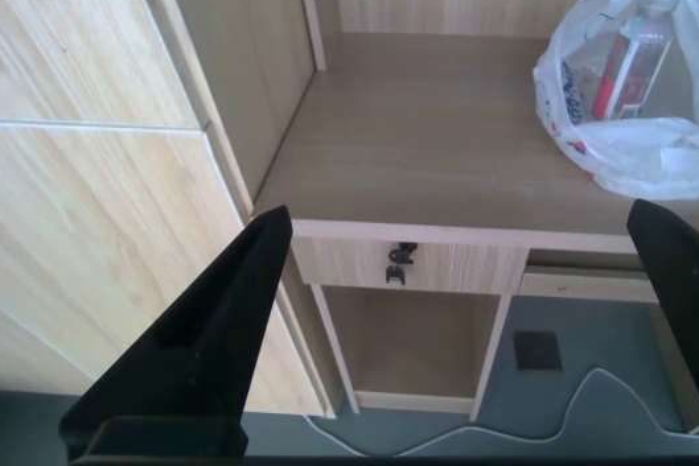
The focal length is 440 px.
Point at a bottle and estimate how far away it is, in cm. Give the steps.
Position in the image: (648, 31)
Opposite edges: (612, 44), (661, 64)
Span in the image = √((661 - 612)² + (64 - 44)²) = 53 px
Real span ≈ 5.6 cm
Distance from the camera = focal length × real span / span in the image = 440 × 5.6 / 53 = 46.5 cm
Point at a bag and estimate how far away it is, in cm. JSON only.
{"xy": [653, 157], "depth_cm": 45.1}
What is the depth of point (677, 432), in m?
0.998
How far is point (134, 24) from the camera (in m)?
0.322
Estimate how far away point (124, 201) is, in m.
0.441
